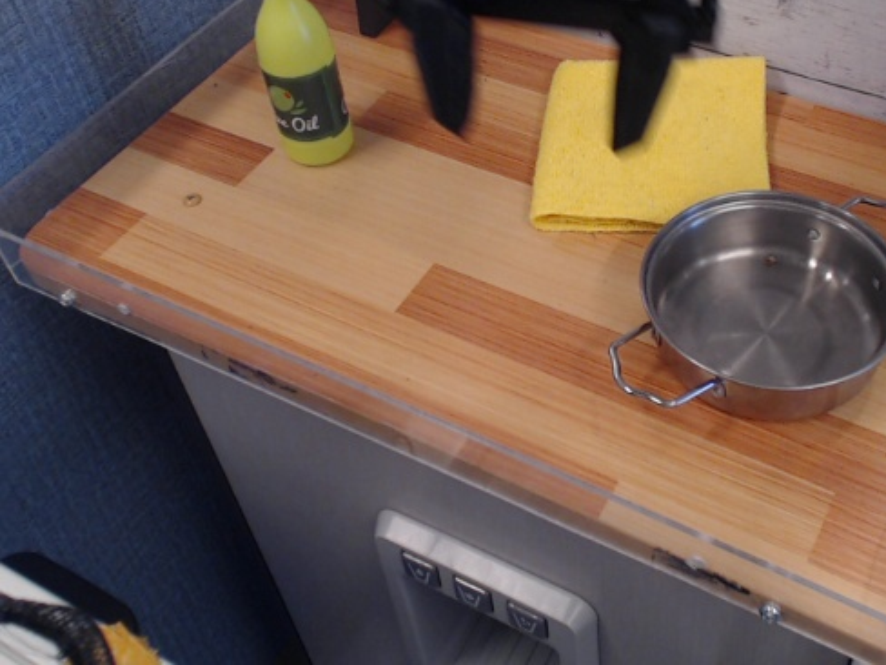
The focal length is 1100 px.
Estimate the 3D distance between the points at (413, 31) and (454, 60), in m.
0.015
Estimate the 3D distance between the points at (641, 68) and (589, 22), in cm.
2.1
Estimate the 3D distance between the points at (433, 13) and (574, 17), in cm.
4.2
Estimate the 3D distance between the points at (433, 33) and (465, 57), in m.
0.027
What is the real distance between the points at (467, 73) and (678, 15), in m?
0.078
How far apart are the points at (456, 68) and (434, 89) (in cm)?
1.2
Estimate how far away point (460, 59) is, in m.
0.336
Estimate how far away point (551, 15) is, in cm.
32.6
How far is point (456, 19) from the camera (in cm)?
31.9
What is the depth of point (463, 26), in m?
0.336
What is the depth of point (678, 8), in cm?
31.8
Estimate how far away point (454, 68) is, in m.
0.331
